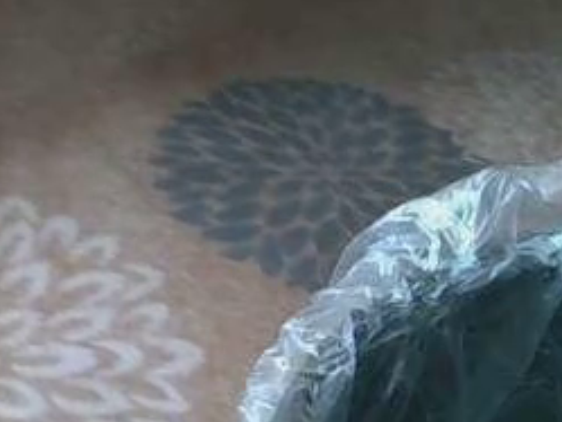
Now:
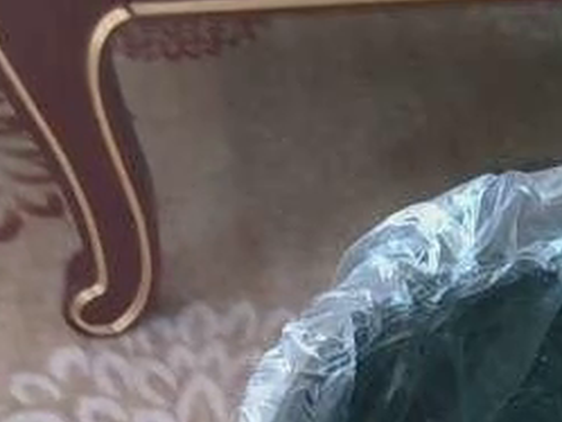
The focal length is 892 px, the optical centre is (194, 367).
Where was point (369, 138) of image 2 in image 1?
[122, 45]
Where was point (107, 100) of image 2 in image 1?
out of view
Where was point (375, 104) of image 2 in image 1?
[133, 14]
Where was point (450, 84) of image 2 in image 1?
[208, 2]
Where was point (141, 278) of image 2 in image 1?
out of view
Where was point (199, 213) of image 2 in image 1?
out of view
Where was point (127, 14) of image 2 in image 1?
out of view
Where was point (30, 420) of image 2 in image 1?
out of view
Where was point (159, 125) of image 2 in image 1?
out of view
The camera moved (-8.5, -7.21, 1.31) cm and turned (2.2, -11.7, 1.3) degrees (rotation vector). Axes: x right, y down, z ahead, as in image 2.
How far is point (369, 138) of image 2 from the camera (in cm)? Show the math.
Same point in image 1: (122, 45)
Lens distortion: small
Corrected for the turn = (122, 45) rotated by (-2.2, 11.7, -1.3) degrees = (298, 82)
Parallax in x = 298 - 369 = -71 px
Pixels from centre = 298 - 194 = 104 px
Depth = (focal length * move right - pixels from centre * move ahead) / parallax = (892 * (-8.5) - 104 * 1.31) / (-71) = (-7582 - 136.24) / (-71) = -7718.24 / (-71) = 108.7 cm
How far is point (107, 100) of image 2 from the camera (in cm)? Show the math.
Same point in image 1: out of view, so can't triangulate
Depth: about 68.1 cm
